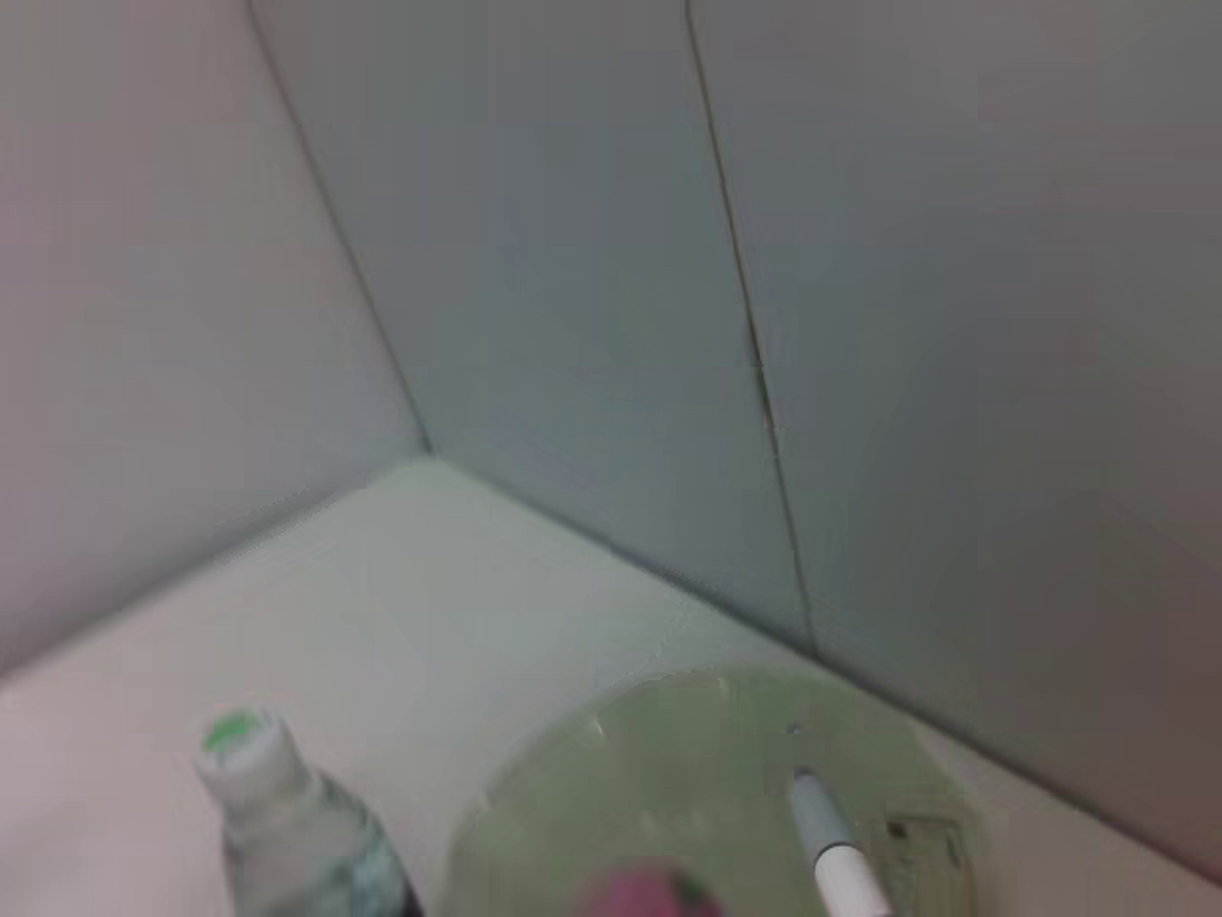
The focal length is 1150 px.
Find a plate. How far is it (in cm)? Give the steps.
Position in the image: (736, 767)
Edge pixels: (489, 792), (961, 792)
Apparent size = 961 - 489 = 472 px
Real size ~ 20.1 cm
Distance = focal length * real size / apparent size = 1150 * 20.1 / 472 = 49.0 cm
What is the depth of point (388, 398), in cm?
89.5
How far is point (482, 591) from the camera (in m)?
0.74
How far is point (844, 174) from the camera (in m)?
0.44
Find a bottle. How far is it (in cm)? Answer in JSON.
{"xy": [287, 830], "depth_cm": 40.7}
